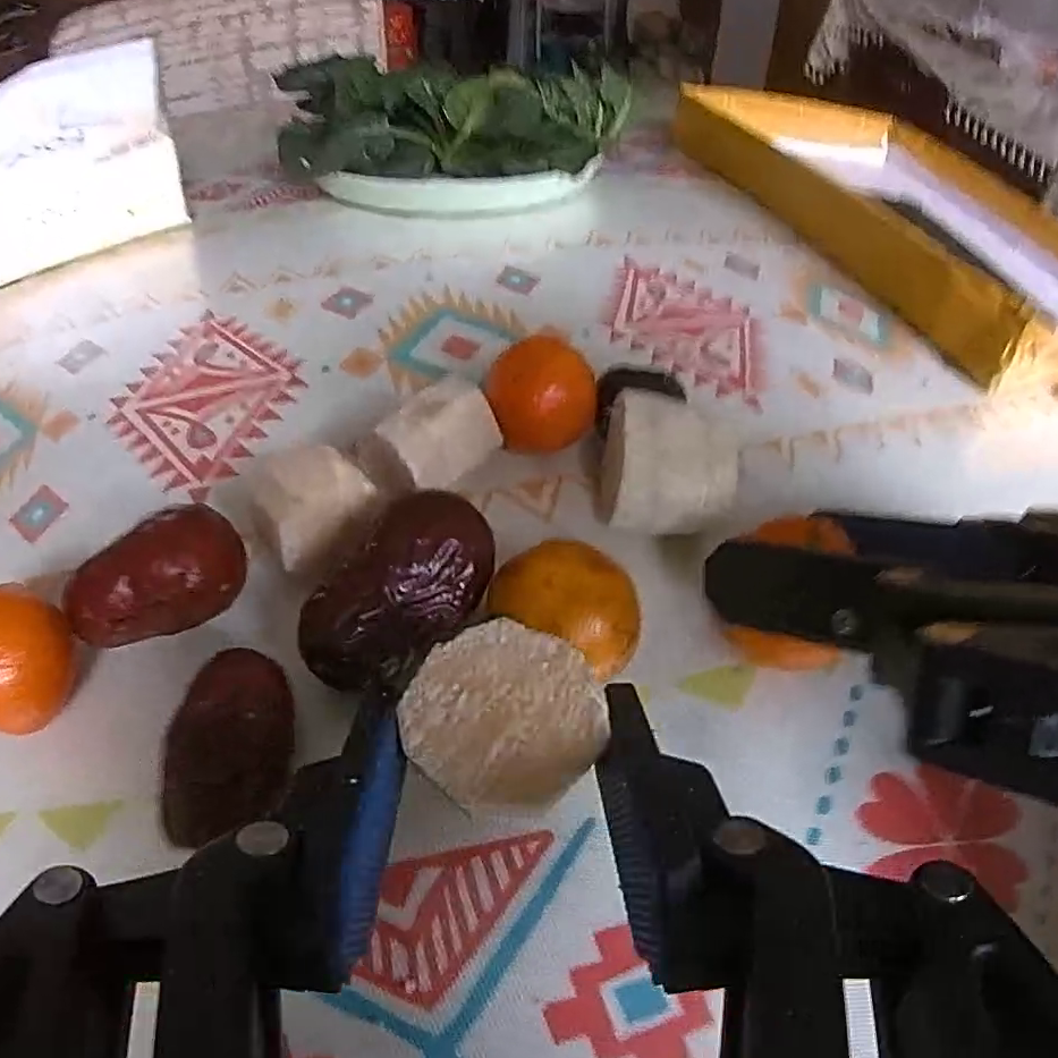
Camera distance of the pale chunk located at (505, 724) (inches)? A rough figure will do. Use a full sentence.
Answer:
In camera coordinates, the pale chunk located at (505, 724) has a depth of 4 inches.
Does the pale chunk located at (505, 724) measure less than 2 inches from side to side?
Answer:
Yes
